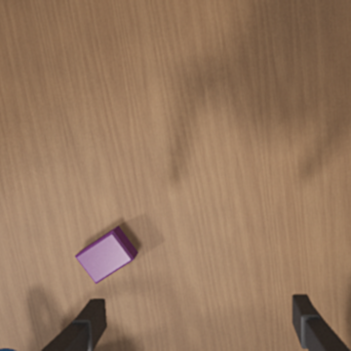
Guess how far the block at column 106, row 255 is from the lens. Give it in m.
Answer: 0.221 m
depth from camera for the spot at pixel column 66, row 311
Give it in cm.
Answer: 24.7 cm
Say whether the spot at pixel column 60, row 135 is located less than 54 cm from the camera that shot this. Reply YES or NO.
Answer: YES
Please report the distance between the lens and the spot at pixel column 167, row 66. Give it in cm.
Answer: 21.0 cm
